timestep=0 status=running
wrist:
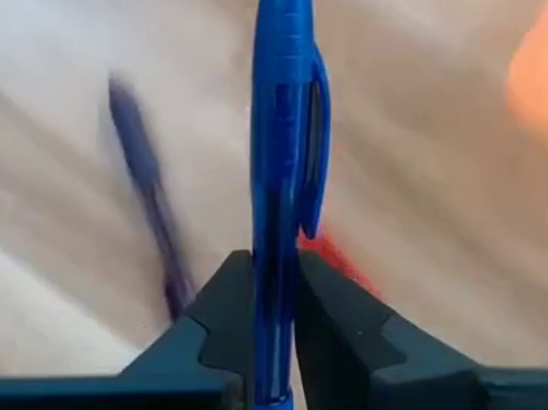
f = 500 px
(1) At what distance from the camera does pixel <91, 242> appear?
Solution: approximately 20 centimetres
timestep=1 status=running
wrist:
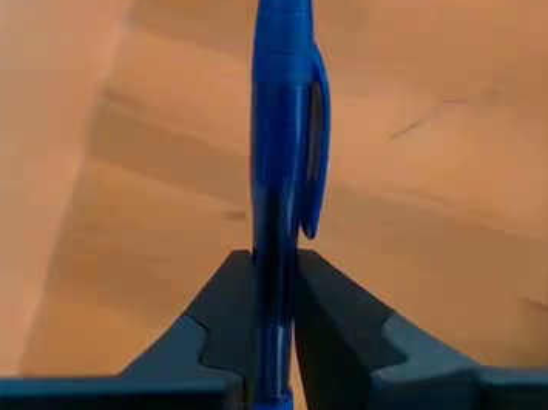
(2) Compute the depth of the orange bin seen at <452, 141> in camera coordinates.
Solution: approximately 17 centimetres
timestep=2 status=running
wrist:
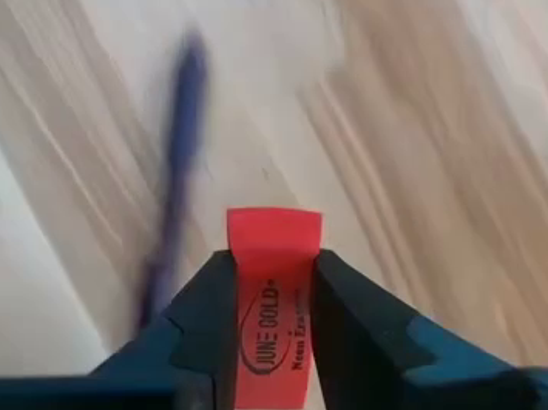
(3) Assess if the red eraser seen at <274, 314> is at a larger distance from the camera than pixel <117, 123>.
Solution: no
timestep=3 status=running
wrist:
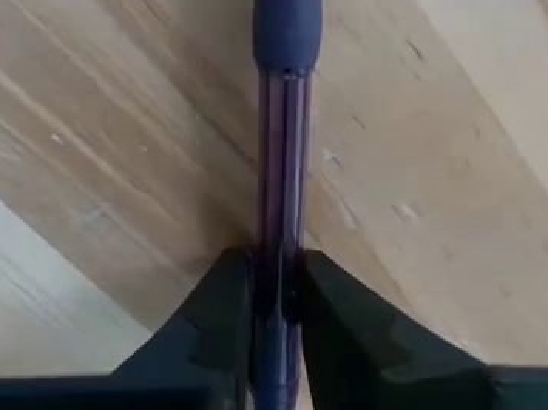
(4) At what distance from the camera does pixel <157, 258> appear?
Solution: approximately 11 centimetres
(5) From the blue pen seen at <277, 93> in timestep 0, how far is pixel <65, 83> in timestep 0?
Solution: approximately 13 centimetres
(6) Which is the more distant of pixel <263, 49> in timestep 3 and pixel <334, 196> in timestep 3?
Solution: pixel <334, 196> in timestep 3
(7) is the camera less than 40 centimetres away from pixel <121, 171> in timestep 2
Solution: yes
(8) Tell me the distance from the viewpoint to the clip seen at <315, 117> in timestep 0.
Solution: approximately 10 centimetres
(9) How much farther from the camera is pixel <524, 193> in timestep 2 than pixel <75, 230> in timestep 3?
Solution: 7 centimetres
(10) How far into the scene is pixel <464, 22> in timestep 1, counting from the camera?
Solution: approximately 17 centimetres
